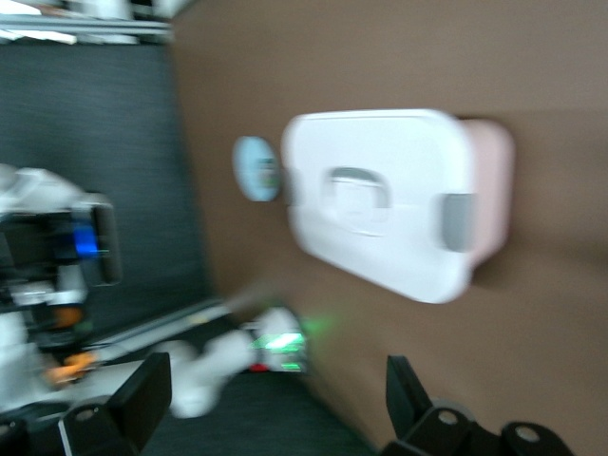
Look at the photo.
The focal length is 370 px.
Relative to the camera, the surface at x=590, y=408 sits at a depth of 48.1 centimeters.
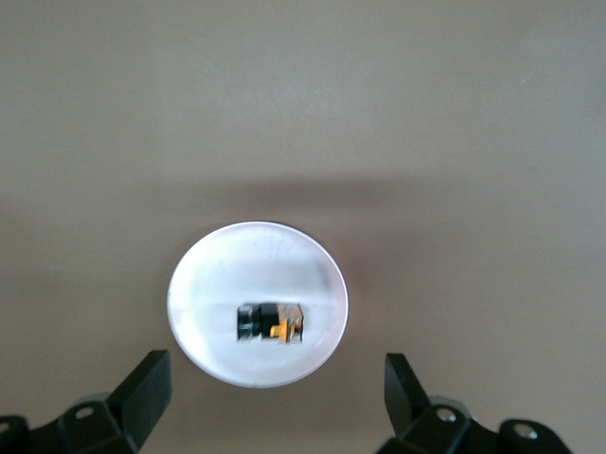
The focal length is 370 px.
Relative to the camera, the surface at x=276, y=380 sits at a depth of 40.4 centimeters.
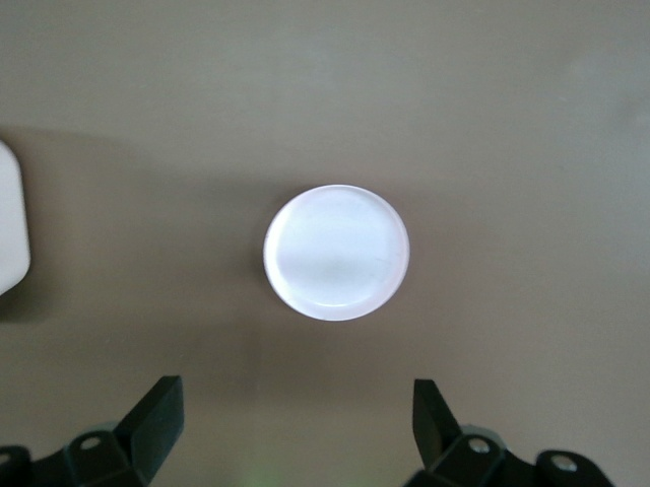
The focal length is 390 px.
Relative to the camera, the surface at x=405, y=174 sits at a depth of 50.2 centimeters.
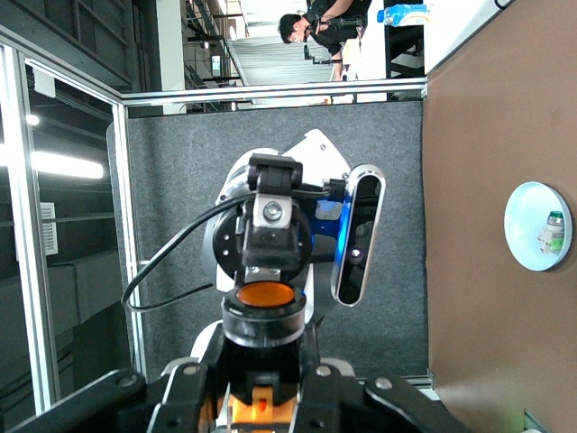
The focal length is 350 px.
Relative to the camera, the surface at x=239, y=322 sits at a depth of 13.8 centimeters.
